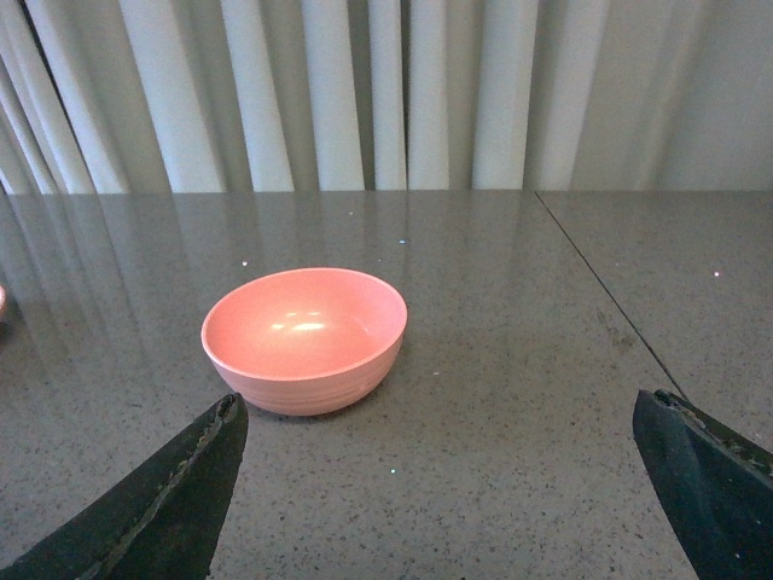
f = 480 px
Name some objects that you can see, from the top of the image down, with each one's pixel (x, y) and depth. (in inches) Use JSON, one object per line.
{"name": "white curtain", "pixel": [97, 96], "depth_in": 27.1}
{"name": "pink bowl", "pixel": [296, 342], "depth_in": 15.4}

